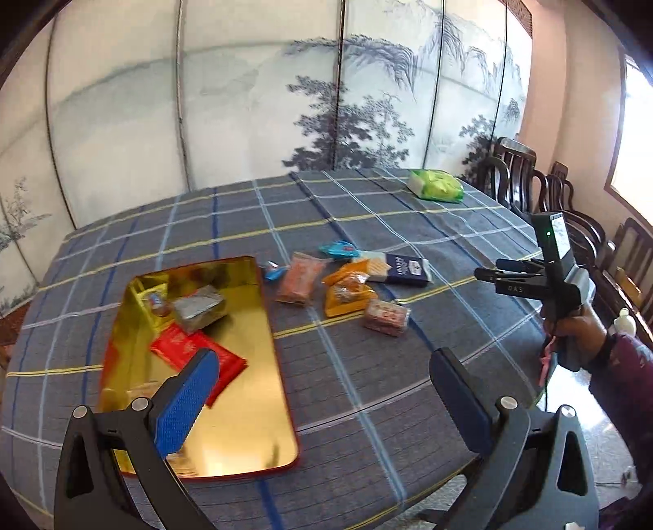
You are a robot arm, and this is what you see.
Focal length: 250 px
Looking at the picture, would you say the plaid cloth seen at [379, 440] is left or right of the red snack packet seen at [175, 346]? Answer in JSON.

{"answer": "right"}

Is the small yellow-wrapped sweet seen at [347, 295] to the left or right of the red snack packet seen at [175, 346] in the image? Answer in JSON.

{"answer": "right"}

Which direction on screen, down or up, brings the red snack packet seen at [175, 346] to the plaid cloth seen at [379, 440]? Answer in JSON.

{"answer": "down"}

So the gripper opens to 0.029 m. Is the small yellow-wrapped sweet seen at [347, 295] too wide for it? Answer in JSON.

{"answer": true}

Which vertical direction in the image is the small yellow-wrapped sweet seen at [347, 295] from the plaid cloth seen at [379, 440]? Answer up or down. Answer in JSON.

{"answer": "up"}

